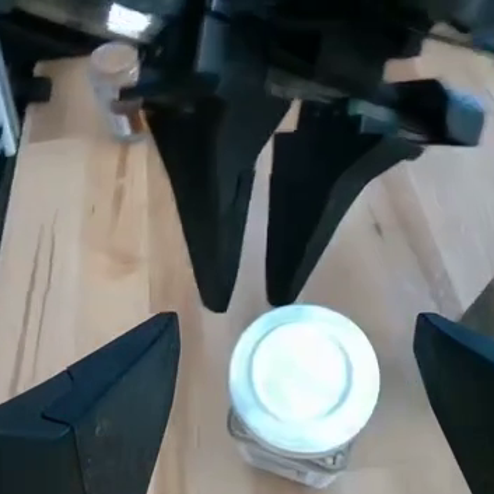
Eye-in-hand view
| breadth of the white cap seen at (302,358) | 0.044 m |
